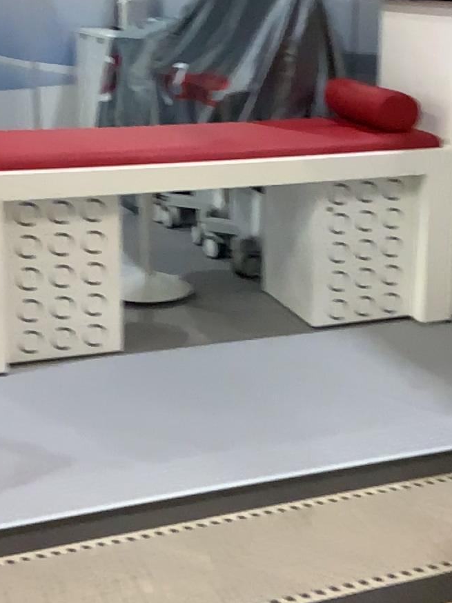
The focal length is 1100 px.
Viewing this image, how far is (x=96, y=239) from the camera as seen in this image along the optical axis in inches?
168

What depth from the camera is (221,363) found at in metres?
4.19

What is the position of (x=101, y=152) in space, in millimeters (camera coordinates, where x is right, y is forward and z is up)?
(-487, 4286, 587)

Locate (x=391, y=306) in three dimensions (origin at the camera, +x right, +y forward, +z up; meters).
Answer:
(0.71, 4.73, -0.02)

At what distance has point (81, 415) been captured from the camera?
373 centimetres

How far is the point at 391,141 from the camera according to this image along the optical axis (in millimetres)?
4468

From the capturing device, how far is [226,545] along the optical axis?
2.93 m

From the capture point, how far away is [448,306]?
4.78 meters

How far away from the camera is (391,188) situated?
15.0ft

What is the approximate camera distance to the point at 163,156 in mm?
4258

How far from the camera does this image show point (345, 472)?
334cm
